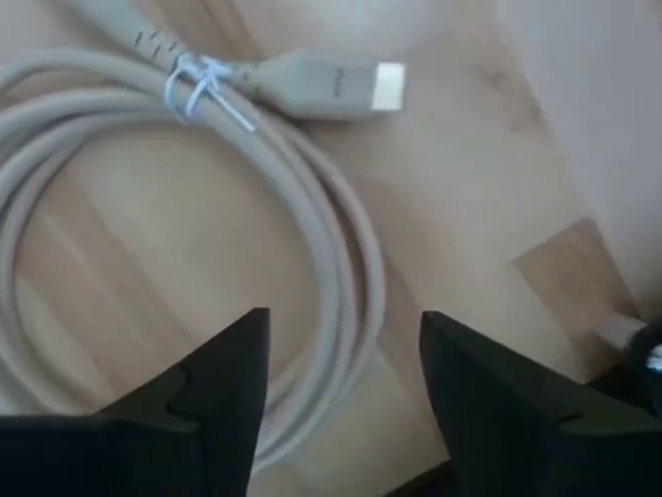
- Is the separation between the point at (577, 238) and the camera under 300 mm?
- Yes.
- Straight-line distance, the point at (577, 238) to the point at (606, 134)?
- The straight-line distance between the point at (577, 238) and the point at (606, 134) is 3.3 cm.
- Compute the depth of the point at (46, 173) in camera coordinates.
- The depth of the point at (46, 173) is 15.0 cm.
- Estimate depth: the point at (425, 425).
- From where the picture was taken, the point at (425, 425) is about 17.2 cm away.
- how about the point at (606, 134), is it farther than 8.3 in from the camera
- No.
